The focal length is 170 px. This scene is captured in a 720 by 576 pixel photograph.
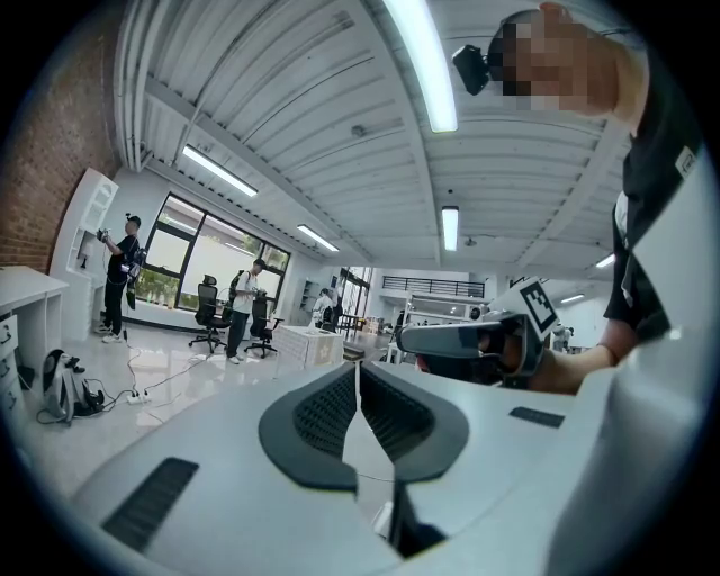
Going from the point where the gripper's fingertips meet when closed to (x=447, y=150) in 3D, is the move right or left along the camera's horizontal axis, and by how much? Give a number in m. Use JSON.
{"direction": "right", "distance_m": 0.891}

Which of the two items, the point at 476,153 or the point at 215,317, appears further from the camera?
the point at 215,317

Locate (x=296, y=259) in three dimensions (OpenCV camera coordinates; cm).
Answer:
(-167.5, -65.6, 448.1)

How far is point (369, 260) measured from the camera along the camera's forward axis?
14.885ft

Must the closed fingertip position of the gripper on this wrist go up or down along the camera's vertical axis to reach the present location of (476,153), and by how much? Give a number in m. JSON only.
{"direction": "up", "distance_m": 1.351}

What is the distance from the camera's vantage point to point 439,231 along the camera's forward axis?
8.594 feet

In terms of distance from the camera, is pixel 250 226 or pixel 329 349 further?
pixel 250 226

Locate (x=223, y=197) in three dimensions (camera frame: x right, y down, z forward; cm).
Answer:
(-272.6, -174.6, 269.9)

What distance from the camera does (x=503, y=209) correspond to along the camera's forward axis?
5.996 feet

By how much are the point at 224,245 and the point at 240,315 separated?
2040 mm

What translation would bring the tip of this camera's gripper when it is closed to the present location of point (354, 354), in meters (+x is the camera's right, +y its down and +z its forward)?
(-0.073, 1.722, 3.887)

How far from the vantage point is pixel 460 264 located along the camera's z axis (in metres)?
3.587

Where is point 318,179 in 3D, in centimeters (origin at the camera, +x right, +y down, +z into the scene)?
(-54.1, -145.8, 213.6)

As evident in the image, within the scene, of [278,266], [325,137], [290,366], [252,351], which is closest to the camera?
[325,137]

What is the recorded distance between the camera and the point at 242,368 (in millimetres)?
1990

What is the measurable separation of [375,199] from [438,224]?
1.078 m

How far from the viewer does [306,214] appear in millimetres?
2934

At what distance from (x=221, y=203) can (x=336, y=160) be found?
266.8 cm

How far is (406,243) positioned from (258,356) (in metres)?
3.640

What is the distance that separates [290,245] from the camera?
4381mm

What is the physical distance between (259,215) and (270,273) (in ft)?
4.930

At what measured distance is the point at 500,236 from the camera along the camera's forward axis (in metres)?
2.361

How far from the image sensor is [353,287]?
17.170ft

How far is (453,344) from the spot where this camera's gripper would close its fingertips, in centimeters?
9.4

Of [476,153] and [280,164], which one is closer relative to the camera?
[476,153]

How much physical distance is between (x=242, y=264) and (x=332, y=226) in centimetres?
236.1

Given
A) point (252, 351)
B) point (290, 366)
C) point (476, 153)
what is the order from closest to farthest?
point (476, 153), point (290, 366), point (252, 351)
